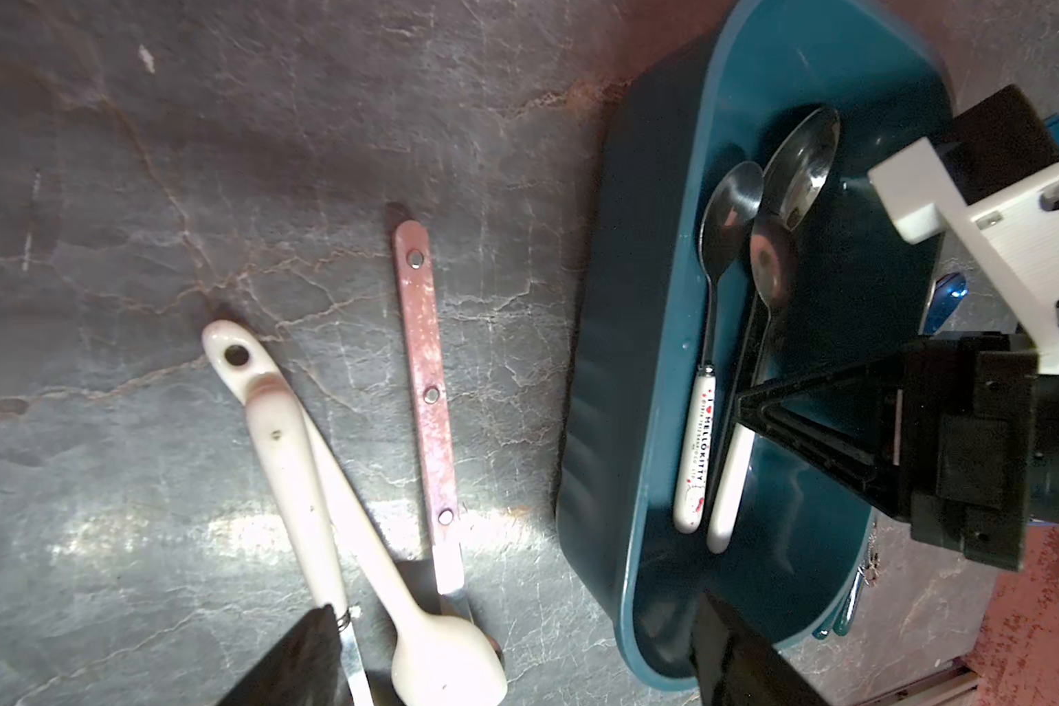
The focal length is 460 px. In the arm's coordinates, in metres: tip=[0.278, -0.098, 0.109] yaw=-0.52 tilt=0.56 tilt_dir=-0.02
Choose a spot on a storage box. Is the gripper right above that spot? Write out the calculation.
Storage box: at (614, 356)
Where the gripper would land: (398, 456)
Offset right in the picture ≈ 0.071 m
Offset up in the picture ≈ 0.036 m
Picture right, in the arm's axes = (cos(yaw), sin(yaw)) = (cos(-0.52), sin(-0.52)) = (0.868, -0.497)
Picture up, in the arm's axes = (-sin(yaw), cos(yaw)) = (0.497, 0.868)
Move = offset right × picture right + offset up × picture up = 0.071 × (0.868, -0.497) + 0.036 × (0.497, 0.868) = (0.080, -0.004) m
New position = tip + move = (0.278, -0.098) + (0.080, -0.004) = (0.358, -0.102) m
Length of the move = √(0.080² + (-0.004)²) = 0.080 m
Lined up (within 0.02 m)? 0.080 ≥ 0.02, so no
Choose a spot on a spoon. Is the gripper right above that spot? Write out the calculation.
Spoon: at (771, 262)
Where the gripper would land: (398, 456)
Offset right in the picture ≈ 0.188 m
Offset up in the picture ≈ 0.066 m
Picture right, in the arm's axes = (cos(yaw), sin(yaw)) = (cos(-0.52), sin(-0.52)) = (0.868, -0.497)
Picture up, in the arm's axes = (-sin(yaw), cos(yaw)) = (0.497, 0.868)
Move = offset right × picture right + offset up × picture up = 0.188 × (0.868, -0.497) + 0.066 × (0.497, 0.868) = (0.196, -0.036) m
New position = tip + move = (0.278, -0.098) + (0.196, -0.036) = (0.474, -0.134) m
Length of the move = √(0.196² + (-0.036)²) = 0.199 m
Lined up (within 0.02 m)? 0.199 ≥ 0.02, so no
